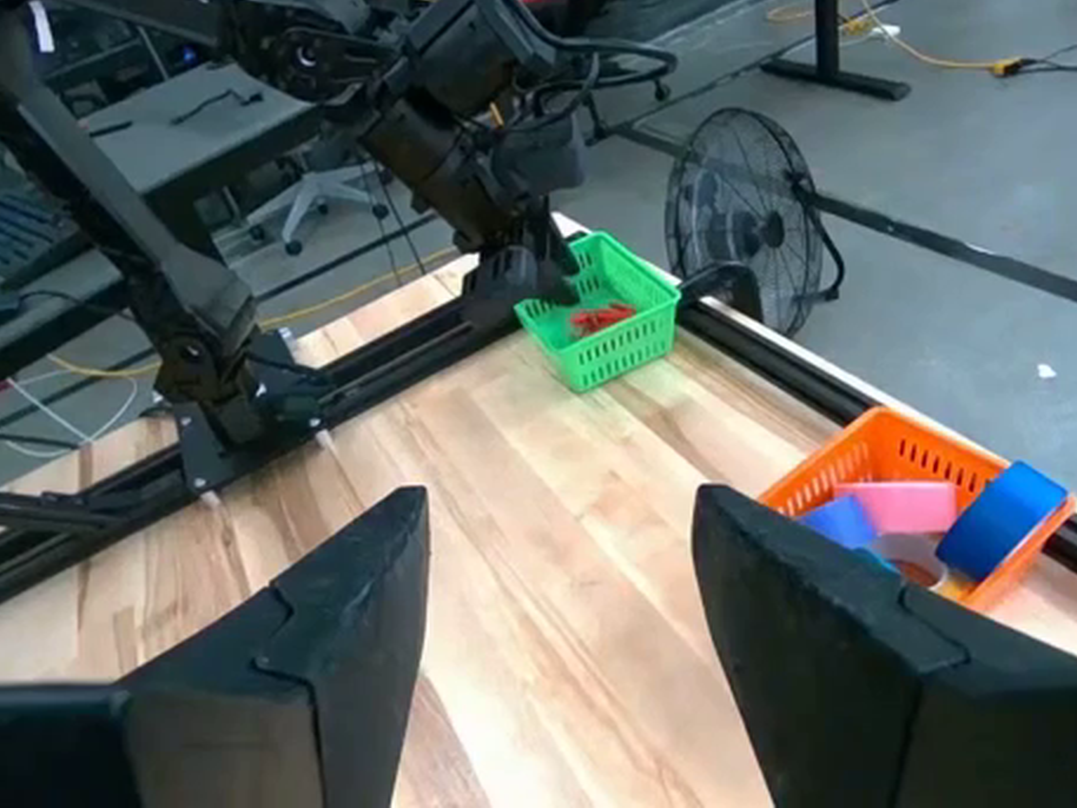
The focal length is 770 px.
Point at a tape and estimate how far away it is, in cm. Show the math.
Position in the image: (1021, 493)
Endpoints: (954, 568), (1040, 477)
Apparent span = √((1040 − 954)² + (568 − 477)²) = 125 px
Actual span ≈ 5.6 cm
Depth = focal length × actual span / apparent span = 770 × 5.6 / 125 = 34.5 cm
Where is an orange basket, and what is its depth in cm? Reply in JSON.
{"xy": [887, 446], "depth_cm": 44.5}
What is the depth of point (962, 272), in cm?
195.3
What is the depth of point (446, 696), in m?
0.45
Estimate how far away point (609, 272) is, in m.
0.71
